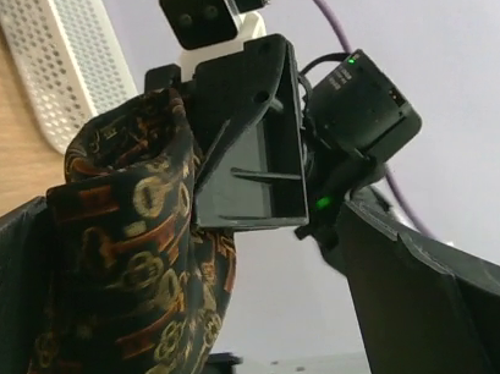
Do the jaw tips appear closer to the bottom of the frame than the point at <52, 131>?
yes
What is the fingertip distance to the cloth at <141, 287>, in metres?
0.033 m
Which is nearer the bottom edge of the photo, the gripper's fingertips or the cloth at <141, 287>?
the cloth at <141, 287>
